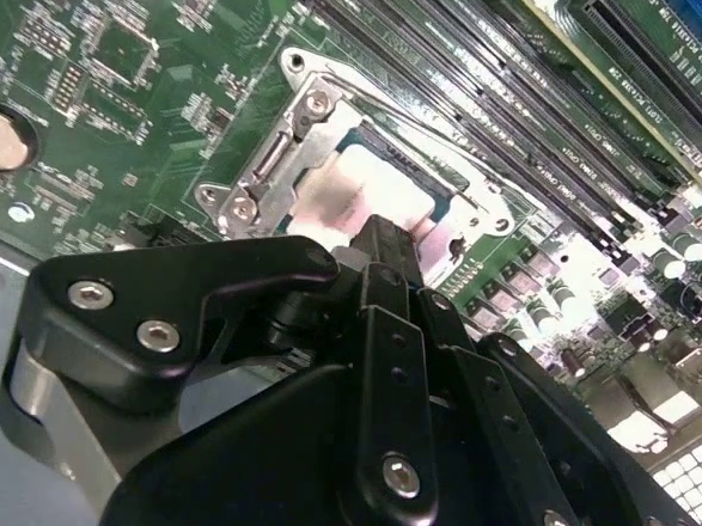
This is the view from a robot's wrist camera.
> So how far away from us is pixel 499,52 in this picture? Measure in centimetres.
The distance from the camera to pixel 499,52 is 15.0 cm.
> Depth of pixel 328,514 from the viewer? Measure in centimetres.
From the lens, pixel 328,514 is about 6.0 cm away.
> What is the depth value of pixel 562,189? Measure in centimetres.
The distance from the camera to pixel 562,189 is 17.6 cm.
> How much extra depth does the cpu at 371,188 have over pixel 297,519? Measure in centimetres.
The offset in depth of the cpu at 371,188 relative to pixel 297,519 is 10.8 cm.
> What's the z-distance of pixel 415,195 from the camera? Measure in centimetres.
Pixel 415,195 lies at roughly 16.8 cm from the camera.
